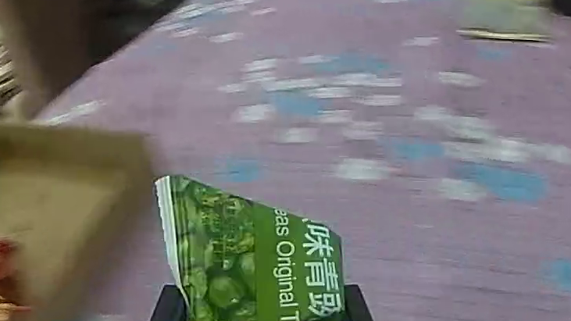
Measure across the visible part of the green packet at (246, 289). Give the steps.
Actual span ≈ 3.7 cm
Edges: (178, 286), (343, 295)
Apparent span = sqrt((343 - 178)^2 + (295 - 286)^2) = 165 px
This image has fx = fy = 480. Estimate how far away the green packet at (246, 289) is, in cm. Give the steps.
Distance = focal length * actual span / apparent span = 480 * 3.7 / 165 = 10.8 cm
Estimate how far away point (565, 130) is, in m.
0.28
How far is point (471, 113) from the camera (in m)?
0.32
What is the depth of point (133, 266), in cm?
29.6
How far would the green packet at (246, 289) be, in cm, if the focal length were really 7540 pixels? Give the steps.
Distance = focal length * actual span / apparent span = 7540 * 3.7 / 165 = 169.1 cm
